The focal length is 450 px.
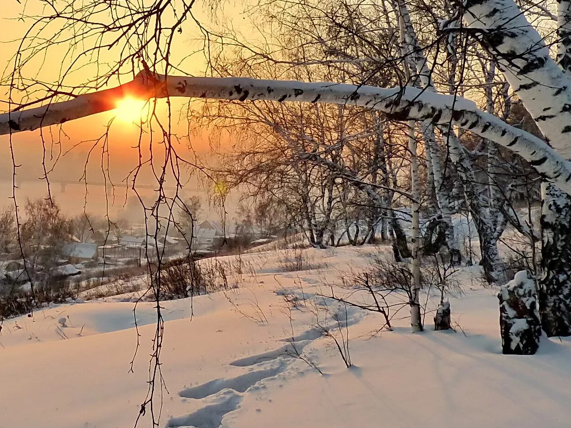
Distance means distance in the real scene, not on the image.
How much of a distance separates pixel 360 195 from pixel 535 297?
4783 mm

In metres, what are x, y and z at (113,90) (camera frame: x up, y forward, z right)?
(0.42, 1.51, -0.58)

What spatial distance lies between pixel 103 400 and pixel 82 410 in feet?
0.58

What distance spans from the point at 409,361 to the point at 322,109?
168 inches

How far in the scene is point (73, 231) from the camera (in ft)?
110

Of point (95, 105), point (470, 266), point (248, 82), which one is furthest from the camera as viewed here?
point (470, 266)

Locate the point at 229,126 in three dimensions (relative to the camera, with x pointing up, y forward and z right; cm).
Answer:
(148, 755, -95)

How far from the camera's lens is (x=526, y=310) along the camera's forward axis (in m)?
3.35

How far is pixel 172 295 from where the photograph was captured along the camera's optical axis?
27.9 ft

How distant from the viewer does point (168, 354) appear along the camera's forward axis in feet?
14.0

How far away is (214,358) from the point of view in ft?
13.4

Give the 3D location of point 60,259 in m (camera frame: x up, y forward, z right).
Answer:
(-4.09, 40.44, -20.26)

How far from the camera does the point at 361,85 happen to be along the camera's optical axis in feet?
5.84

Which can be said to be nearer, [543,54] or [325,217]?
[543,54]

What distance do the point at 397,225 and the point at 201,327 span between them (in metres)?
4.63

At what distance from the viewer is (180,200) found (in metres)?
1.40

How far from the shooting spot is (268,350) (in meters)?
4.22

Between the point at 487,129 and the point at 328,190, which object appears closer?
the point at 487,129

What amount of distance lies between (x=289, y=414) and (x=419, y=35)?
5363 mm

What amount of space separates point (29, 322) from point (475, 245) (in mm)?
13205

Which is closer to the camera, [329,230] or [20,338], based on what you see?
[20,338]

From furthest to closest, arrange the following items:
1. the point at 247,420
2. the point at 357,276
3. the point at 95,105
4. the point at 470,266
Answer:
the point at 470,266, the point at 357,276, the point at 247,420, the point at 95,105

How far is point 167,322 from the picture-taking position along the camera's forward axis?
5.64 metres
